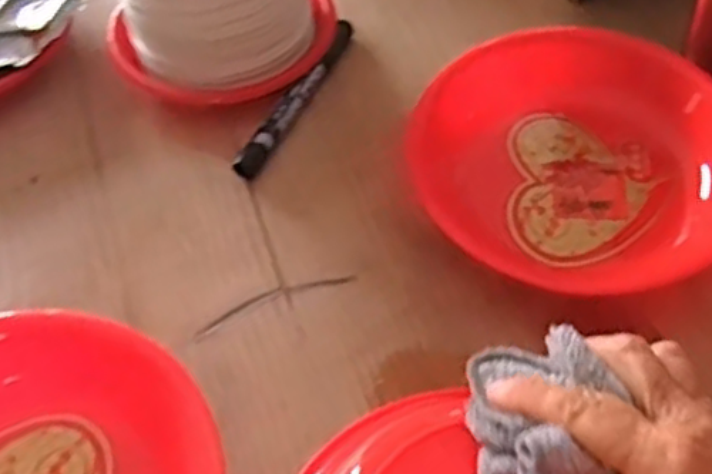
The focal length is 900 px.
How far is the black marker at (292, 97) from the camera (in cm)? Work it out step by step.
Opposite edges: (349, 22), (239, 176)
Real span parallel to the image plane ≈ 11.9 cm
Span in the image = √((349 - 239)² + (176 - 22)²) = 189 px
Depth = focal length · real span / span in the image = 900 · 11.9 / 189 = 56.7 cm
